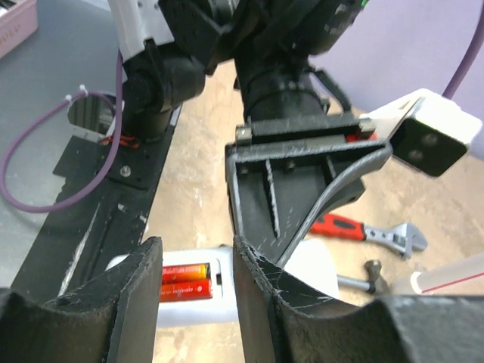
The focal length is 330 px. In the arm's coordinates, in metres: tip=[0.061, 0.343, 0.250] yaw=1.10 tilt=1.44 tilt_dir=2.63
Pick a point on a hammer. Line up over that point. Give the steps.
Hammer: at (375, 286)
Where the gripper would land: (169, 284)
Offset right in the image ≈ 0.316 m
Offset up in the image ≈ 0.078 m
Image right, in the arm's axes = (cos(yaw), sin(yaw)) = (cos(1.10), sin(1.10)) = (0.454, 0.891)
Image up, in the arm's axes = (-sin(yaw), cos(yaw)) = (-0.891, 0.454)
Move = offset right · image right + offset up · image up = 0.316 · (0.454, 0.891) + 0.078 · (-0.891, 0.454) = (0.074, 0.317) m
New position = tip + move = (0.061, 0.343) + (0.074, 0.317) = (0.135, 0.660) m
Distance to move = √(0.074² + 0.317²) = 0.326 m
Lined up before moving (within 0.02 m)? 0.326 ≥ 0.02, so no
